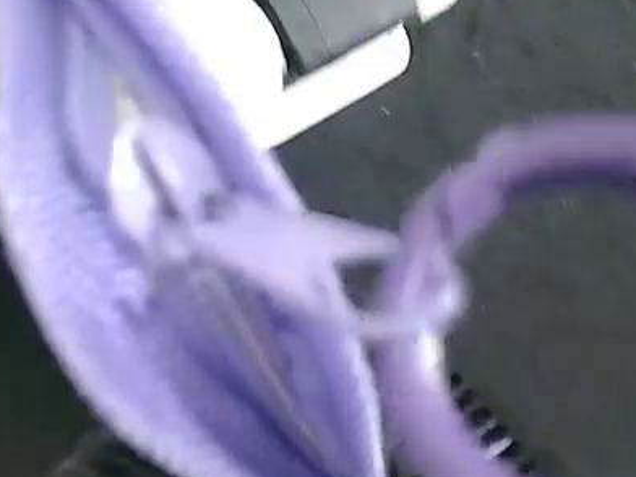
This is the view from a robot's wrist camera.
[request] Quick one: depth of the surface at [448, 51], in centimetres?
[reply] 31.0 centimeters
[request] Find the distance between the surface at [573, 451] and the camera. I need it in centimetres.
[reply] 33.6 centimeters
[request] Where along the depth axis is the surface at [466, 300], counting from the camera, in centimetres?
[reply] 31.3 centimeters
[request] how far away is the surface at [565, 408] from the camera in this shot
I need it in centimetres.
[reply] 33.5 centimeters
